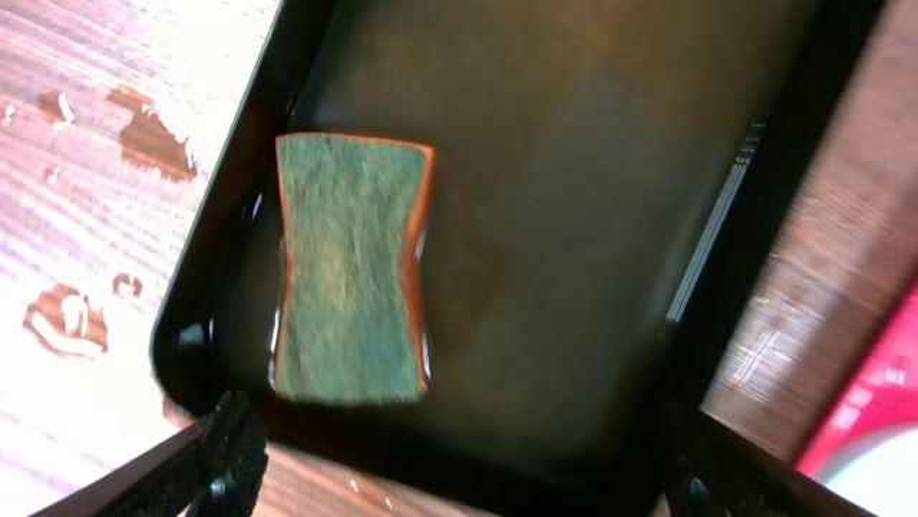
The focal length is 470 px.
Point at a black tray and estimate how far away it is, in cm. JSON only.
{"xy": [581, 105], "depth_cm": 18.6}
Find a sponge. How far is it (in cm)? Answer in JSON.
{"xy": [355, 180], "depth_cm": 15.3}
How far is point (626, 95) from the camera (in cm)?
18.8
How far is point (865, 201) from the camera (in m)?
0.214
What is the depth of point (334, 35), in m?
0.171
